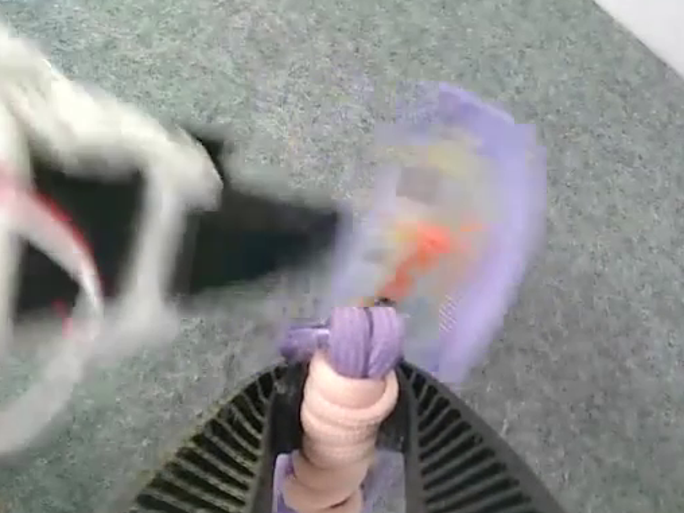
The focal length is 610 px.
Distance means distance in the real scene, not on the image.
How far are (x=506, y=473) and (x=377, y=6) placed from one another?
15.97 inches

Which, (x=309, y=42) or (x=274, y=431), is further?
(x=309, y=42)

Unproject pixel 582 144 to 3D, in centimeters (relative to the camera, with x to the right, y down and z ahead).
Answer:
(16.3, -7.6, 40.4)

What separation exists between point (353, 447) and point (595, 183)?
33.3 centimetres

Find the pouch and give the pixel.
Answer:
[497,154]

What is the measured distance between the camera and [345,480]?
0.12 metres

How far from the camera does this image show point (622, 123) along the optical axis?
41.1 centimetres

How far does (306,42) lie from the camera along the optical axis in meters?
0.43

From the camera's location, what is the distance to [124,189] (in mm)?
126

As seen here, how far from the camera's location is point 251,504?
0.09 m

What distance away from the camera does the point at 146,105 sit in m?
0.40

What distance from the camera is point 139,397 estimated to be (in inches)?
13.32

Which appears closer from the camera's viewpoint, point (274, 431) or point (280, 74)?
point (274, 431)

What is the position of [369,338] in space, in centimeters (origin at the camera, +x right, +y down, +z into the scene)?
(0.5, 1.6, 12.0)

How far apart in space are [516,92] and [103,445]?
0.34 m

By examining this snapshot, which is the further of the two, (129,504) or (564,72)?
(564,72)

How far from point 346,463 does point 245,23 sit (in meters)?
0.37

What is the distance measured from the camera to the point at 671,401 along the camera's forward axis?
1.133 feet
